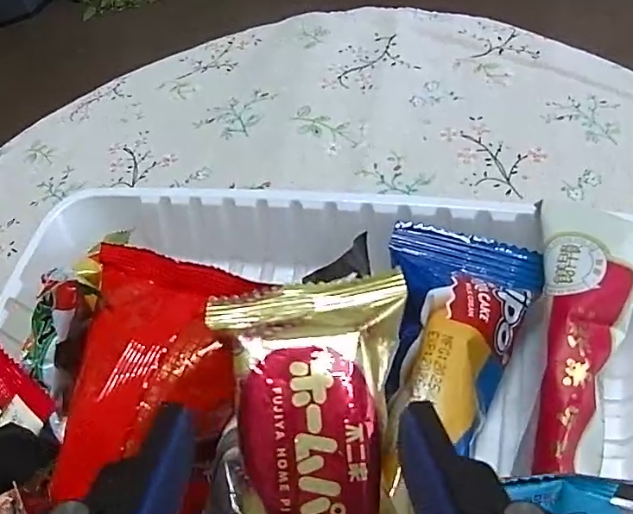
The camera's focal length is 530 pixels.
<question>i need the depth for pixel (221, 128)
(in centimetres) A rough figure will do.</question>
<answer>Roughly 29 cm from the viewpoint.</answer>
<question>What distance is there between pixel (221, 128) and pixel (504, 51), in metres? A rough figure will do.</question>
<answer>Close to 0.18 m.</answer>
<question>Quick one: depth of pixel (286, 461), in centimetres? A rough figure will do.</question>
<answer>That's 11 cm.</answer>
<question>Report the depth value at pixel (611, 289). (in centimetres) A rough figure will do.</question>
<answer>Its depth is about 14 cm.</answer>
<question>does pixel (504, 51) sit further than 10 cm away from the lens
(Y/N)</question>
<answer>Y</answer>
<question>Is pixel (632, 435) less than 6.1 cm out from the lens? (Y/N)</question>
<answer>N</answer>
